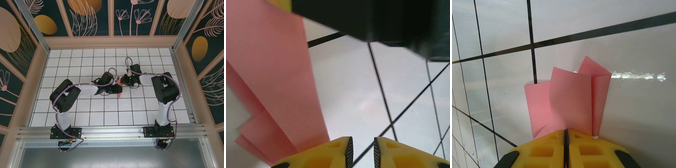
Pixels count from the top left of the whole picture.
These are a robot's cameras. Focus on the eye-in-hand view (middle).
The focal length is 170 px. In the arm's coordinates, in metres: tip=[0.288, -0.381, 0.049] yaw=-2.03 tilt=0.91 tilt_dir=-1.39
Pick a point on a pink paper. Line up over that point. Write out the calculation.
Pink paper: pixel (271, 72)
Spot straight below the gripper: (324, 131)
Gap right in the picture: about -0.036 m
Gap up in the picture: about 0.040 m
Picture right, in the arm's axes = (cos(yaw), sin(yaw)) = (cos(-2.03), sin(-2.03)) = (-0.443, -0.896)
Picture up, in the arm's axes = (-sin(yaw), cos(yaw)) = (0.896, -0.443)
Move = gap right * picture right + gap up * picture up = -0.036 * (-0.443, -0.896) + 0.040 * (0.896, -0.443) = (0.052, 0.015) m
New position = tip + move = (0.288, -0.381) + (0.052, 0.015) = (0.340, -0.366) m
Length of the move = sqrt(0.052^2 + 0.015^2) = 0.054 m
Lined up already (within 0.02 m)? 0.054 >= 0.02, so no
